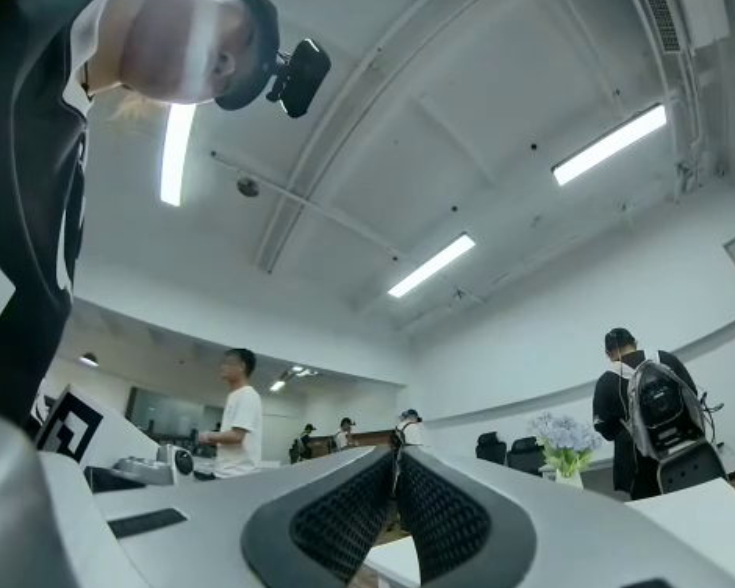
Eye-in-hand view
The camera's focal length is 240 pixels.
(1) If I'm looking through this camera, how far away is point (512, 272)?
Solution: 2.93 meters.
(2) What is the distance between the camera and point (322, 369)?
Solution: 3.32 meters.
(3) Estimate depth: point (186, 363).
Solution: 5.40 meters.
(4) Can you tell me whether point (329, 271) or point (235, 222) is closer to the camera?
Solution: Point (235, 222).
